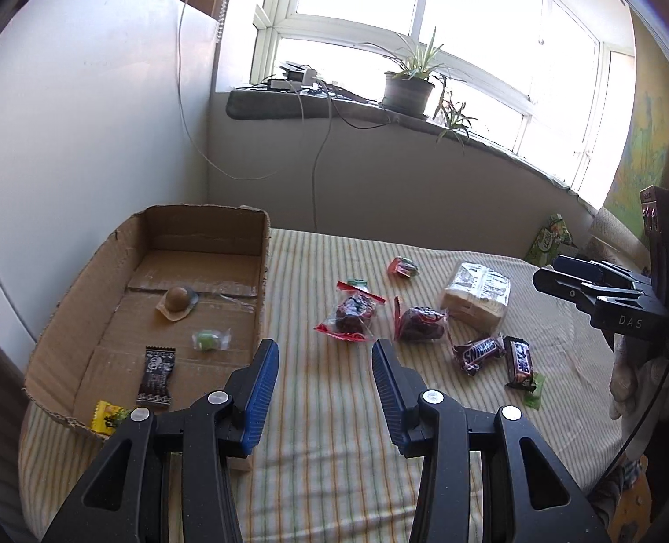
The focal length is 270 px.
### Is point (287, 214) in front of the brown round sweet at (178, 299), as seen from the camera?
no

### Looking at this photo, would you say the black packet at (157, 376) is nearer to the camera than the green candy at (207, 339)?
yes

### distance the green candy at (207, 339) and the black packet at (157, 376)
Just about 55 mm.

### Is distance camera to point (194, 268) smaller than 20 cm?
no

